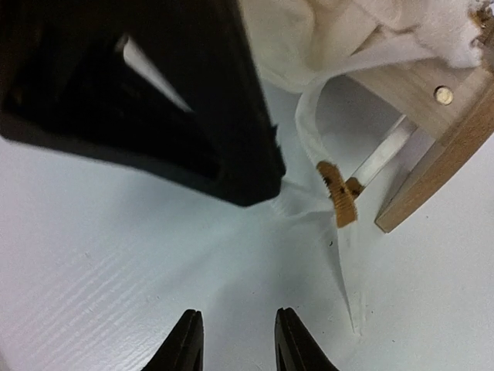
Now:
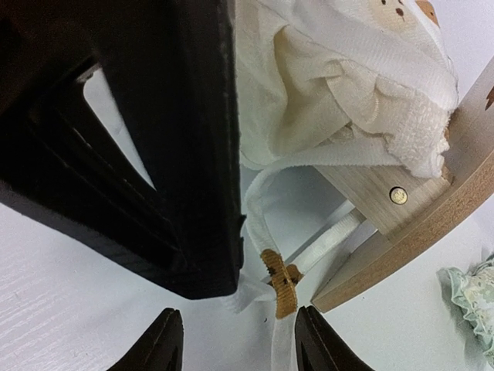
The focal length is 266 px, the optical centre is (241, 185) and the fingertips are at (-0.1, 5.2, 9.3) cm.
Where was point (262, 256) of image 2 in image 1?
[318, 167]
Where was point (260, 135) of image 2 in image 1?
[295, 56]
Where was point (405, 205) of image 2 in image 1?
[452, 105]
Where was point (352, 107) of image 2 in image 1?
[377, 8]
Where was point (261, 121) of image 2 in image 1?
[293, 43]
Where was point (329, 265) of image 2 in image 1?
[391, 184]
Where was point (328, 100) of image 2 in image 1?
[353, 6]
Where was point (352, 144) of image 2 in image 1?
[384, 43]
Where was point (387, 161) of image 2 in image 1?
[422, 54]
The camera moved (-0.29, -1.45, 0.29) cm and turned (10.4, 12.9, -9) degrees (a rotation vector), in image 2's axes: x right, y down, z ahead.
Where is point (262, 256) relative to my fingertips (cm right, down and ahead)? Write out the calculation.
In image 1: (318, 167)
Lens distortion: small
Without the rotation = (318, 167) rotated by (-10.4, -12.9, 9) degrees = (255, 223)
Disparity in y = 223 - 256 = -33 px
Pixels from centre = 223 - 185 = 38 px
Depth = (focal length * move down - pixels from centre * move ahead) / disparity = (266 * (-1.45) - 38 * 0.29) / (-33) = (-385.7 - 11.02) / (-33) = -396.72 / (-33) = 12.0 cm
Right of the camera = (x - centre x) * depth / focal length = (262 - 241) * 12.0 / 266 = 0.9 cm
Down from the camera = (y - centre y) * depth / focal length = (256 - 185) * 12.0 / 266 = 3.2 cm
From the fingertips = (right, down, depth) - fingertips = (0.9, 3.2, 12.0) - (-0.1, 5.2, 9.3) = (1.0, -2.0, 2.7) cm
If I closed now, would that point be between the fingertips? no
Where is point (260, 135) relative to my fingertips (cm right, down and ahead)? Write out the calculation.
In image 1: (295, 56)
Lens distortion: too large to triangulate
Depth ~ 13.6 cm
Right of the camera = (x - centre x) * depth / focal length = (260 - 241) * 13.6 / 266 = 1.0 cm
Down from the camera = (y - centre y) * depth / focal length = (135 - 185) * 13.6 / 266 = -2.6 cm
From the fingertips = (right, down, depth) - fingertips = (1.0, -2.6, 13.6) - (-0.1, 5.2, 9.3) = (1.1, -7.8, 4.3) cm
If I closed now, would that point be between the fingertips? no
